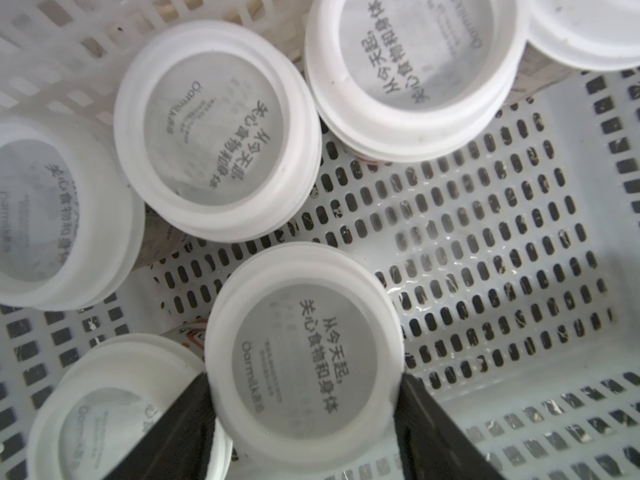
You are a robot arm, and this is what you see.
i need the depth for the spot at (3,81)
approximately 9.5 cm
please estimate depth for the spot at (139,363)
approximately 10.0 cm
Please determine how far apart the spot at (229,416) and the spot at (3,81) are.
approximately 13.9 cm
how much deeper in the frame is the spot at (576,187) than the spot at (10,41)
approximately 7.7 cm
